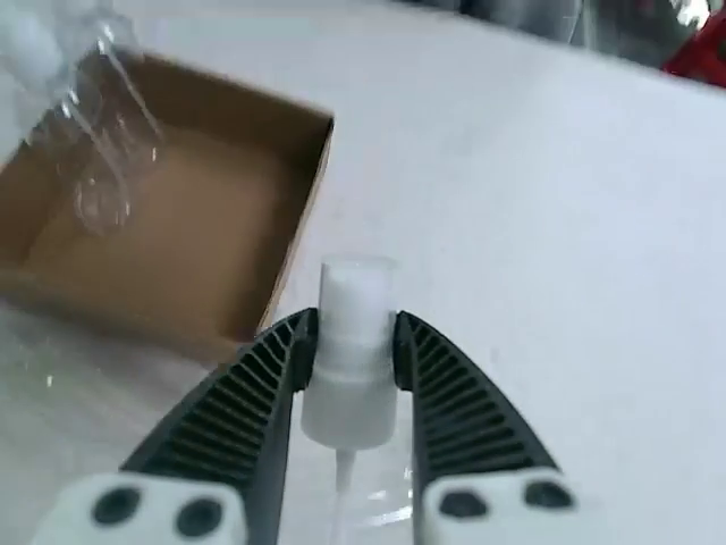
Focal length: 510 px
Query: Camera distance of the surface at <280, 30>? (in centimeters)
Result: The estimated depth of the surface at <280, 30> from the camera is 48.9 cm.
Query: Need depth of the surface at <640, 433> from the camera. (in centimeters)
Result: The range from the camera to the surface at <640, 433> is 35.0 cm.
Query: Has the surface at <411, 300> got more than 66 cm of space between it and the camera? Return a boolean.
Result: false
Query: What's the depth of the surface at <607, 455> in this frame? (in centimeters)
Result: The depth of the surface at <607, 455> is 33.9 cm.
